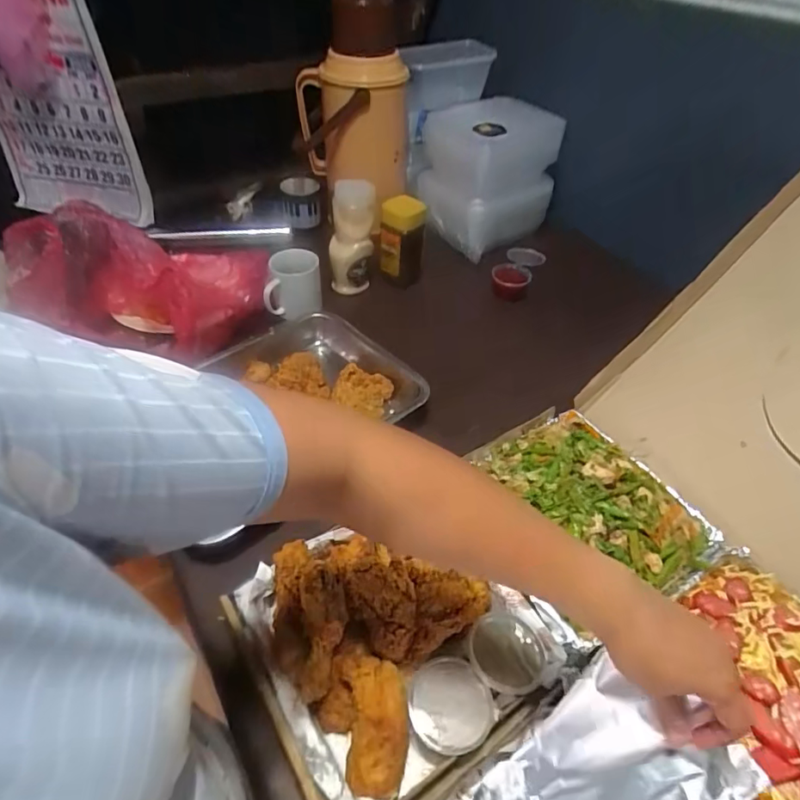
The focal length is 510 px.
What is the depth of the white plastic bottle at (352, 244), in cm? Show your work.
Edges: (356, 179), (348, 295)
True size ≈ 19.8 cm
Apparent size = √((356 − 348)² + (295 − 179)²) = 116 px
Depth = focal length × true size / apparent size = 510 × 19.8 / 116 = 87.1 cm
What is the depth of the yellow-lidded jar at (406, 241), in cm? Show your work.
Edges: (409, 195), (400, 287)
True size ≈ 16.5 cm
Apparent size = √((409 − 400)² + (287 − 195)²) = 92 px
Depth = focal length × true size / apparent size = 510 × 16.5 / 92 = 91.5 cm
